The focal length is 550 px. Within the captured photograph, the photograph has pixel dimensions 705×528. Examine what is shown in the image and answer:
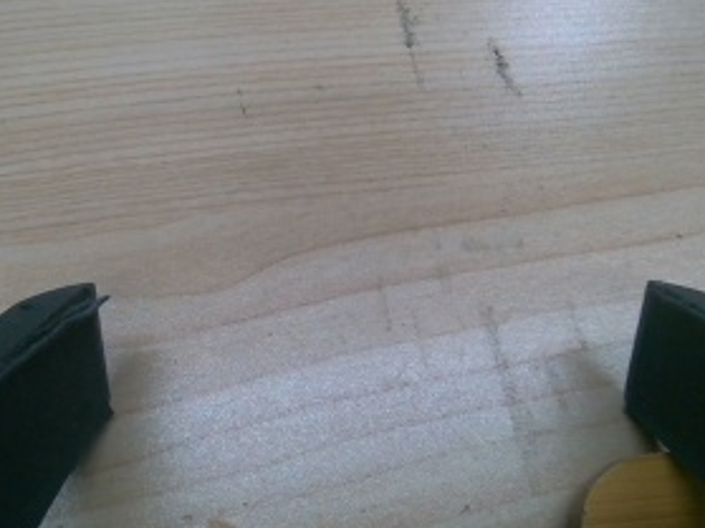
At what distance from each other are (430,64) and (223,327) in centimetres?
8.3

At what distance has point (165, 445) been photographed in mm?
91

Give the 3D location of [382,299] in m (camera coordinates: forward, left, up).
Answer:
(0.107, -0.006, -0.007)

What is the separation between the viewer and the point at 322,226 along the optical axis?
4.48 inches

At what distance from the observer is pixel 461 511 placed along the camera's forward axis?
0.295ft

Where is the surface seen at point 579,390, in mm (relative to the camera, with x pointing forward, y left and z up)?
(101, -40, -23)

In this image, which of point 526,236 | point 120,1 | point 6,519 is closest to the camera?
point 6,519

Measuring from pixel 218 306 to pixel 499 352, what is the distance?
0.053 meters

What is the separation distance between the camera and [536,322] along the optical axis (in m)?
0.107

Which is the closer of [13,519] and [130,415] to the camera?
[13,519]

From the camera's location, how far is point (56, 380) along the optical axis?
6.8 cm

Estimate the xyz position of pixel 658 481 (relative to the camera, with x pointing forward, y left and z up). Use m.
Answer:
(0.081, -0.044, -0.031)

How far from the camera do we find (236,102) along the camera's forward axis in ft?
0.420

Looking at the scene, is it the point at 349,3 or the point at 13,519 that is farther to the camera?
the point at 349,3

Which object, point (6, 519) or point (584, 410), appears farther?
point (584, 410)

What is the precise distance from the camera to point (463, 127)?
0.128m

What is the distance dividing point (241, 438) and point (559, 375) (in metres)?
0.058

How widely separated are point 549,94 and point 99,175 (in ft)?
0.346

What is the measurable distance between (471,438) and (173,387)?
0.053 metres

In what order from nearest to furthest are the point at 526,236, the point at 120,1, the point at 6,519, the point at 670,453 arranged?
the point at 6,519 < the point at 670,453 < the point at 526,236 < the point at 120,1

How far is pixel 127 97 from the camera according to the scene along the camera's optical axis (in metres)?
0.127

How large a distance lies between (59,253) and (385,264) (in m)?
0.066

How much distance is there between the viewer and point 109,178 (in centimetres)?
11.6
